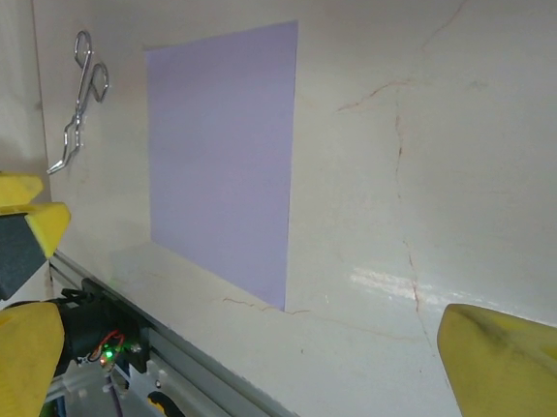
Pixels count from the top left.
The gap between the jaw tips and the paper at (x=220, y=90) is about 23.1 centimetres.
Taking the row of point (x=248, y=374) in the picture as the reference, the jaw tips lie above it.
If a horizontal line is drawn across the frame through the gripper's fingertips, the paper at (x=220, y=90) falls above it.
